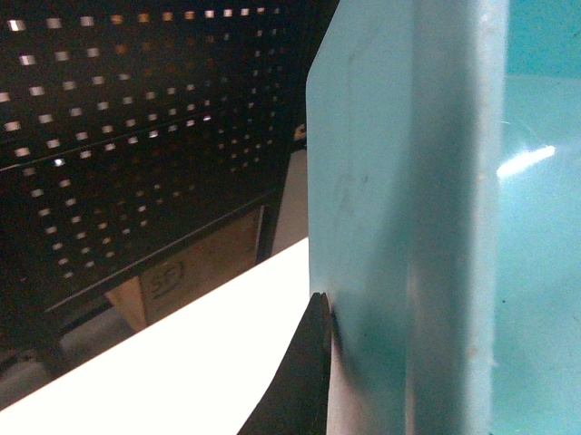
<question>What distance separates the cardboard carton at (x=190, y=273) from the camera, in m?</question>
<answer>1.050</answer>
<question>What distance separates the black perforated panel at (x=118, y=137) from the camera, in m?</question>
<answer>0.542</answer>
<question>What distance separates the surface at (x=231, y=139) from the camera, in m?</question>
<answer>0.734</answer>
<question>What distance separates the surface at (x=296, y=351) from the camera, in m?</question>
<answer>0.073</answer>
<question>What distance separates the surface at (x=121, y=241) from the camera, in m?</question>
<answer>0.641</answer>
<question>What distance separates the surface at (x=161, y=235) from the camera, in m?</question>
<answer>0.722</answer>
